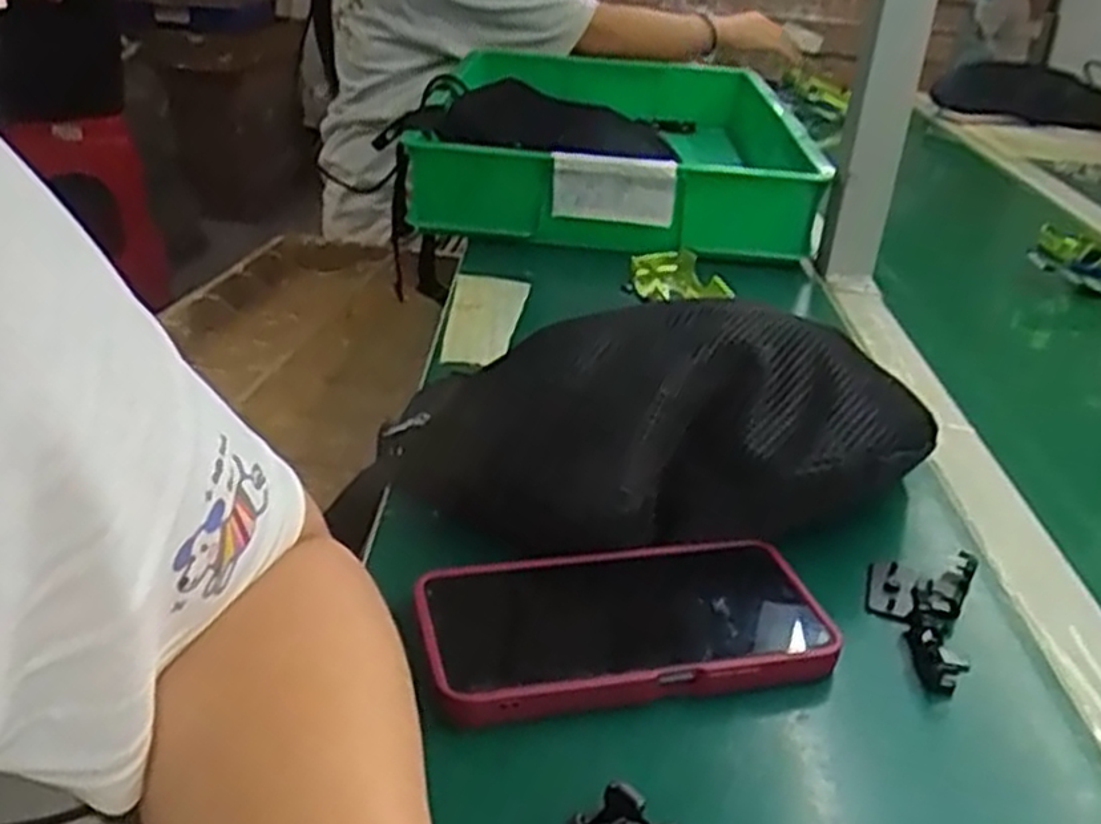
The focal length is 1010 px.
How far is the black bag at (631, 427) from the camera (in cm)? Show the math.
Edges: (347, 484), (938, 438)
Real size across the line of sight ≈ 29.5 cm
Apparent size = √((938 - 347)² + (484 - 438)²) = 593 px
Distance = focal length · real size / apparent size = 1010 · 29.5 / 593 = 50.2 cm
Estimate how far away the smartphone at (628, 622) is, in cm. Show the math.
Edges: (424, 657), (819, 604)
Real size across the line of sight ≈ 16.8 cm
Apparent size = √((819 - 424)² + (657 - 604)²) = 399 px
Distance = focal length · real size / apparent size = 1010 · 16.8 / 399 = 42.5 cm
